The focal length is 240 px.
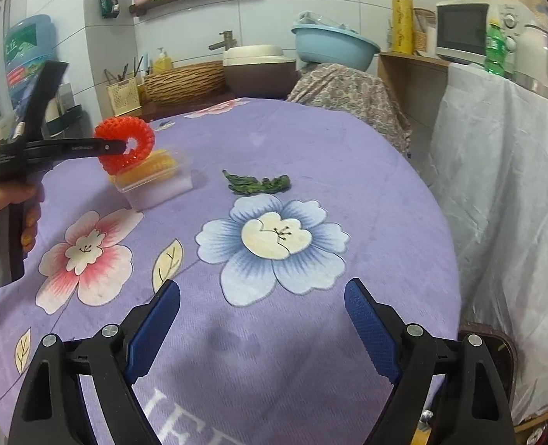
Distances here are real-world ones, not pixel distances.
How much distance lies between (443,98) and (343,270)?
2.132ft

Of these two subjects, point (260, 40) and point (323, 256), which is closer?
point (323, 256)

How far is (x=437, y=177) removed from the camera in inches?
21.28

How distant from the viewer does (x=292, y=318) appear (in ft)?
0.518

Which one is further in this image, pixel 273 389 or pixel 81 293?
pixel 81 293

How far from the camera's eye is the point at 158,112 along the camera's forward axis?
0.718 metres

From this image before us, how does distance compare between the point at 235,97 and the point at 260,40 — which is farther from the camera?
the point at 260,40

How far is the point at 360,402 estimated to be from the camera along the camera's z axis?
10.8 centimetres

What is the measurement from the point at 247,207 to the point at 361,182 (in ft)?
0.465

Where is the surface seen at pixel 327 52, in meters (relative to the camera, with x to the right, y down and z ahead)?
(0.193, -0.579, 0.655)

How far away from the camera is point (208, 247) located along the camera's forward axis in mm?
212

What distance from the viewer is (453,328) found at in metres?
0.134

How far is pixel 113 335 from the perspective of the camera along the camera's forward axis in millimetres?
64

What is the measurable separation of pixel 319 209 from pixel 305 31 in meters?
0.773

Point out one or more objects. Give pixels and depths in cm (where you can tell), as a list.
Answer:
- wilted green leaf scrap (257, 183): 27.9 cm
- purple flowered cloth (320, 153): 33.2 cm
- container (156, 189): 26.5 cm
- white-draped counter (502, 183)
- yellow net (156, 164)
- red net (143, 137)

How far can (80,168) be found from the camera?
35.5 cm

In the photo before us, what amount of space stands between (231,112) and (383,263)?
415mm

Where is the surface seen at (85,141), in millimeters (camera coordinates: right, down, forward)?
(-174, -75, 160)
